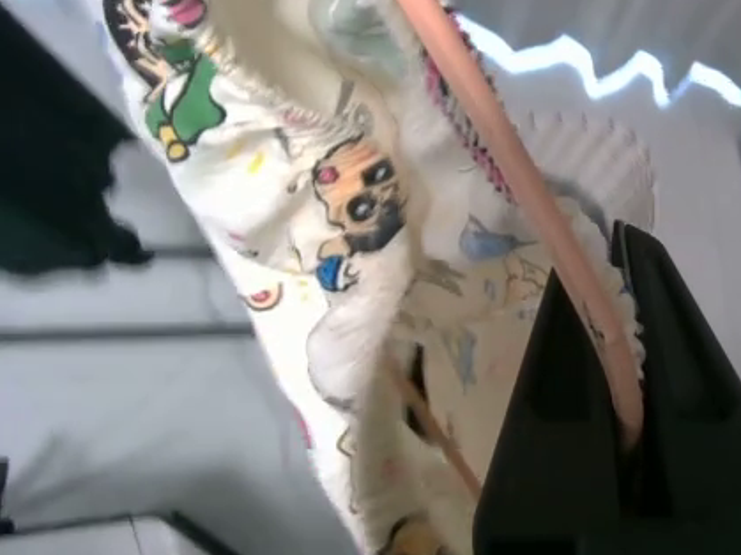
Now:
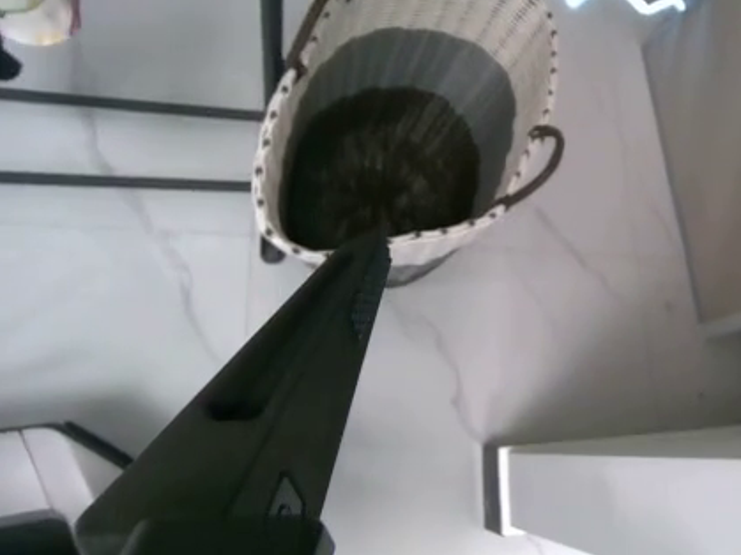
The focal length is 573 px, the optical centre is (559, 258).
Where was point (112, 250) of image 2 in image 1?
[215, 398]
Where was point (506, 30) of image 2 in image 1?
[601, 170]
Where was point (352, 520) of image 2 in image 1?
out of view
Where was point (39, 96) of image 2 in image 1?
[158, 249]
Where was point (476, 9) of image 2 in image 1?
[572, 155]
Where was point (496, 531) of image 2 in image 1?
out of view
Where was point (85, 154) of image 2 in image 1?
[195, 302]
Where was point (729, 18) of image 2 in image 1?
out of view
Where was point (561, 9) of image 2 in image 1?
[652, 112]
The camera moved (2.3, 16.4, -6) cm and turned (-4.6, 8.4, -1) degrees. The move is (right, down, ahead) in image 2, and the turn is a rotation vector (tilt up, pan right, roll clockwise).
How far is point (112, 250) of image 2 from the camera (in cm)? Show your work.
Match in image 1: (215, 398)
Lens distortion: too large to triangulate
Depth ≈ 92.0 cm
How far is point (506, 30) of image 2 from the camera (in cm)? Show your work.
Match in image 1: (601, 170)
Lens distortion: small
Corrected for the turn = (601, 170) rotated by (4.6, -8.4, 1) degrees = (519, 122)
Disparity in y = 122 - 30 = 92 px
Pixels from centre = 122 - 258 = -136 px
Depth = (focal length · move down - pixels from centre · move ahead) / disparity = (573 · 16.4 - (-136) · (-6)) / 92 = (9397.2 - 816) / 92 = 8581.2 / 92 = 93.3 cm
